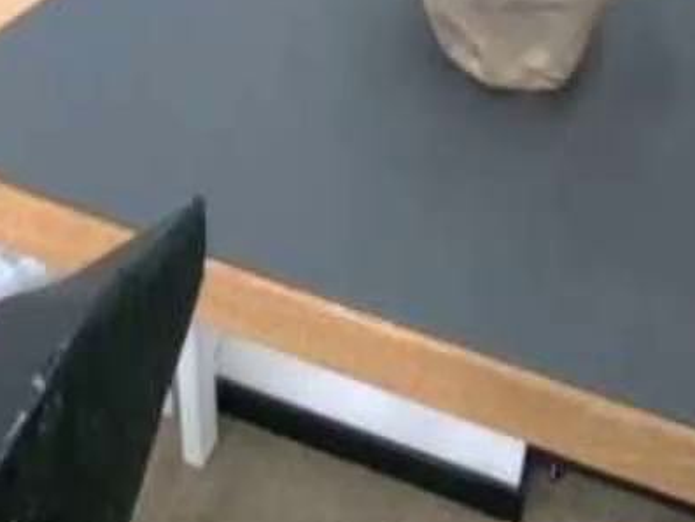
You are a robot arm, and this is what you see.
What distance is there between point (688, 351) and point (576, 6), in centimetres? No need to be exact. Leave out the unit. 13
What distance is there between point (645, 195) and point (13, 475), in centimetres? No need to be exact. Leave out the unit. 35
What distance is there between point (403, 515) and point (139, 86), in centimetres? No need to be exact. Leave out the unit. 116
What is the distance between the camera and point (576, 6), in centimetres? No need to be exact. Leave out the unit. 37
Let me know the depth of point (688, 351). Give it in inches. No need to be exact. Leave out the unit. 13
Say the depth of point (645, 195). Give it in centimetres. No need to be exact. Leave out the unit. 39
